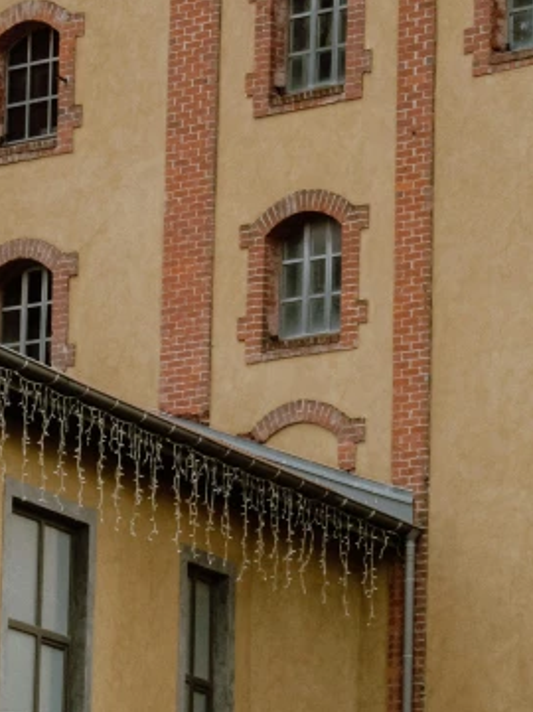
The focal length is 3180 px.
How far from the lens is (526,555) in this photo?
1162 inches

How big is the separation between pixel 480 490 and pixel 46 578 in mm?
5643

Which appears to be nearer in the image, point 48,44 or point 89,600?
point 89,600

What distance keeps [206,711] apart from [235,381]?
4.87 meters

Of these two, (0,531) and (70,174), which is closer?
(0,531)

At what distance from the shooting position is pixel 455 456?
30.2 m

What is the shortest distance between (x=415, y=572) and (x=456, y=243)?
128 inches

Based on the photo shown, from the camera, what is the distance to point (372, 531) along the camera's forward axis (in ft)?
96.4

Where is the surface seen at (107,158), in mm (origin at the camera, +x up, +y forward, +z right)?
(2062, 33298, -1660)

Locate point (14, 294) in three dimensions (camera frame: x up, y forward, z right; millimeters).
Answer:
(654, 33984, -2688)

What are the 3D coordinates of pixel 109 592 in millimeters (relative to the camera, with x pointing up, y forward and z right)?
(-1966, 26369, -1303)

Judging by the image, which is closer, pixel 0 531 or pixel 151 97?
pixel 0 531

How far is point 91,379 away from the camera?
32.7 metres

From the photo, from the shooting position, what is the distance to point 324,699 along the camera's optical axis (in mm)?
29094

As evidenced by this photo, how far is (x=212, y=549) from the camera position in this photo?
2777 cm

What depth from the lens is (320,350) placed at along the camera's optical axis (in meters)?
31.3

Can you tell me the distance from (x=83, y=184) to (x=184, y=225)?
1.44 meters

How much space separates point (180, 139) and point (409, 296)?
135 inches

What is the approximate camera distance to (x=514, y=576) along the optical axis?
29524 mm

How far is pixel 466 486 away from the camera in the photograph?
30.1 meters

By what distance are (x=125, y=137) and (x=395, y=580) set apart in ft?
19.9
